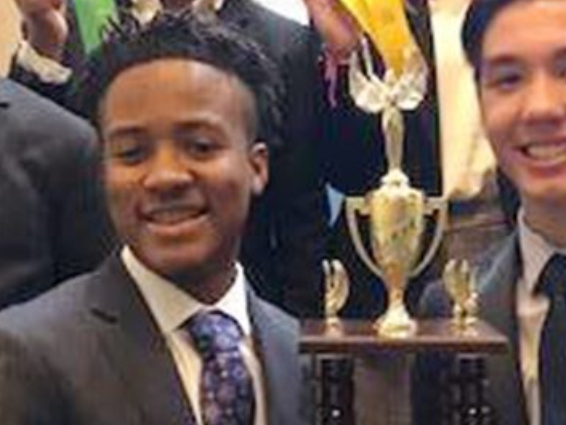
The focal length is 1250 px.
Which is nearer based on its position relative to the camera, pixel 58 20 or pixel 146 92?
pixel 146 92

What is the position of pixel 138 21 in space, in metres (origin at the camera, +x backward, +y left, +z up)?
(-1.46, 0.16, 0.22)

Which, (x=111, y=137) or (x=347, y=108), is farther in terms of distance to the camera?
(x=347, y=108)

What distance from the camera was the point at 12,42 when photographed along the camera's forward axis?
4.82 meters

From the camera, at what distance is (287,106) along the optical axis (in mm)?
1809

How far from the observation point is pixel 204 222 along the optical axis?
1.26m

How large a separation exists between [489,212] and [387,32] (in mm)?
406

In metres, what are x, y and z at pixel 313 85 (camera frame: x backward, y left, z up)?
(-1.84, -0.05, 0.19)

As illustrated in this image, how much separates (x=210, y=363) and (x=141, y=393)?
0.08 m

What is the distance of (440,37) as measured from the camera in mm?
1792

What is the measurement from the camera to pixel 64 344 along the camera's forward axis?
122cm

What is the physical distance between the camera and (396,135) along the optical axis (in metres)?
1.28

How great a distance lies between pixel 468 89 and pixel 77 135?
590 millimetres

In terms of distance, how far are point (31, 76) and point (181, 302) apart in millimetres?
604

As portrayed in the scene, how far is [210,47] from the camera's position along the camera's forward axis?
4.37 feet

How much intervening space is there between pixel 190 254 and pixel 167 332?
0.08m

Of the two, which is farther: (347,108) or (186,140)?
(347,108)

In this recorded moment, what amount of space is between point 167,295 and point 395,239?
237 mm

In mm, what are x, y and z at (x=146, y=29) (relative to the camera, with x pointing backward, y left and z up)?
(-1364, 146, 197)

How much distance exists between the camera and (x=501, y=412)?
1.31 meters

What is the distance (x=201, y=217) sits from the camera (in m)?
1.26
